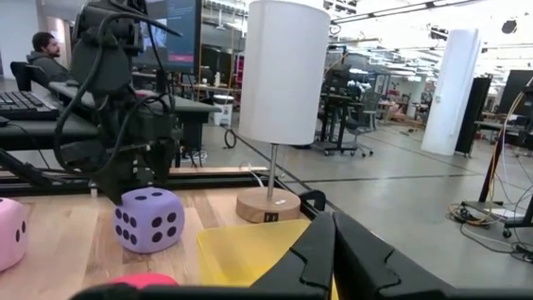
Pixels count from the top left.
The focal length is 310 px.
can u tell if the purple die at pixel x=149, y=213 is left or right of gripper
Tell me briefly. Left, no doubt.
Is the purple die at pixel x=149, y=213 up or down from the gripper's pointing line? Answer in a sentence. It's down in the gripper's frame.
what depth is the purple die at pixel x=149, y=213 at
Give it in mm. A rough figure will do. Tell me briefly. Estimated at 462 millimeters.
